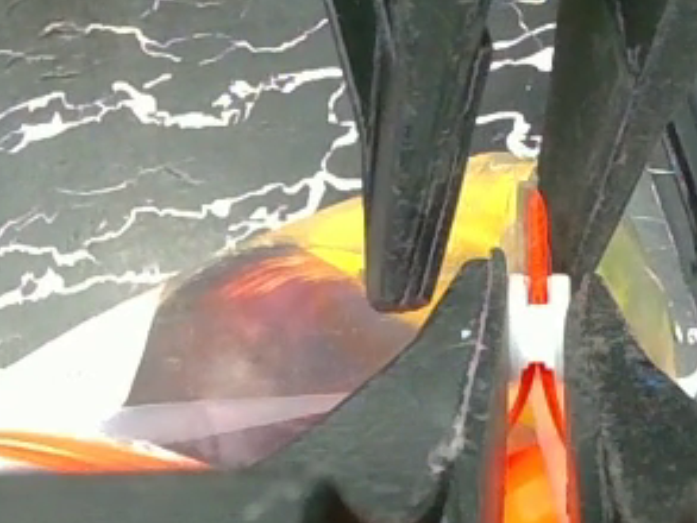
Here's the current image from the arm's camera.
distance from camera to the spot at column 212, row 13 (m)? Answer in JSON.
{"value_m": 0.455}

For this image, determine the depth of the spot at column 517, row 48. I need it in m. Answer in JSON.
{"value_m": 0.444}

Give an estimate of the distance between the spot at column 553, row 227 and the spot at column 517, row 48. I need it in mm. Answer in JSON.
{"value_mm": 297}

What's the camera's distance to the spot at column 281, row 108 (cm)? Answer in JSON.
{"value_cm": 44.1}

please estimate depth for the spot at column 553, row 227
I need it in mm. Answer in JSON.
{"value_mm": 163}

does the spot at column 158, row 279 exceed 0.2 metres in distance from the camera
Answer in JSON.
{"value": true}

